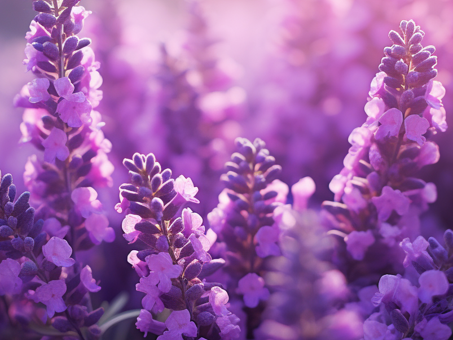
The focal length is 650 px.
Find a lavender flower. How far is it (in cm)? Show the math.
Pixel: (388, 157)
Opposite edges: (363, 278), (418, 27)
Size in the image = sqrt((418 - 363)^2 + (278 - 27)^2) = 257 px
Physical size ≈ 5.1 cm
Depth = focal length * physical size / size in the image = 650 * 5.1 / 257 = 12.9 cm
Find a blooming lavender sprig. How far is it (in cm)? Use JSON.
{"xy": [62, 106], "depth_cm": 12.6}
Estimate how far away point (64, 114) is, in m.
0.126
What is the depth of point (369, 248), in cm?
13.6
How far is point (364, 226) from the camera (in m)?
0.134
